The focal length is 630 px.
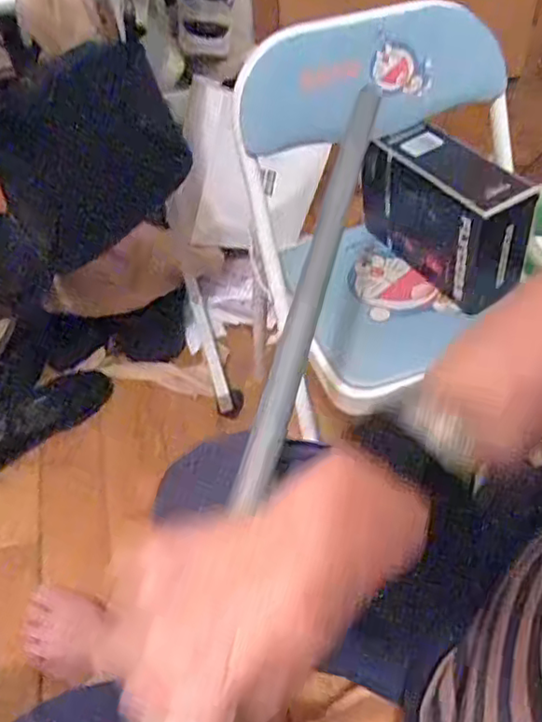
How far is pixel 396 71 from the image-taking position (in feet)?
2.139

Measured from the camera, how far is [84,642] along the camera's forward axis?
0.738 m

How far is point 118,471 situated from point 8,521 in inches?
6.12

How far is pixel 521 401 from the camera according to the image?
0.943 feet

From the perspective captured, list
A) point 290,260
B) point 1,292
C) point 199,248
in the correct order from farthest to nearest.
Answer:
point 199,248 > point 1,292 > point 290,260

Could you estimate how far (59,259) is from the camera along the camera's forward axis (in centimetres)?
93.5

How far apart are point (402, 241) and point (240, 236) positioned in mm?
405

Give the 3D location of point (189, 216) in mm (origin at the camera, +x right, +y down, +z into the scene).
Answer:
(-134, -239, 1041)

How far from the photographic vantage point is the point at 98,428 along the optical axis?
37.59 inches

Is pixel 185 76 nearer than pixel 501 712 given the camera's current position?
No

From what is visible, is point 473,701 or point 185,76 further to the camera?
point 185,76

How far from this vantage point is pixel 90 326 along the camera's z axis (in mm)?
994

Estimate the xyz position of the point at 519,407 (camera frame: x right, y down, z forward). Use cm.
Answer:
(11.5, 2.1, 28.8)

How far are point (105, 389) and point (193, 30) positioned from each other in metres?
0.609

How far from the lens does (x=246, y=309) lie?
1071mm

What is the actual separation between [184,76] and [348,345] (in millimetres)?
677

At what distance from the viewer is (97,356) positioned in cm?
100.4

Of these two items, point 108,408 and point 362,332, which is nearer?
point 362,332

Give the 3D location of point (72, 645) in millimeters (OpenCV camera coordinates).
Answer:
(-229, 329, 732)

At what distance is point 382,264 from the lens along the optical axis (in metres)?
0.748

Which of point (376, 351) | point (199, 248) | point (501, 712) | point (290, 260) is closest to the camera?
point (501, 712)

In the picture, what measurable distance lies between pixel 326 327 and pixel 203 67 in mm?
634

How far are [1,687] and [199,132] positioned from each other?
2.537 ft
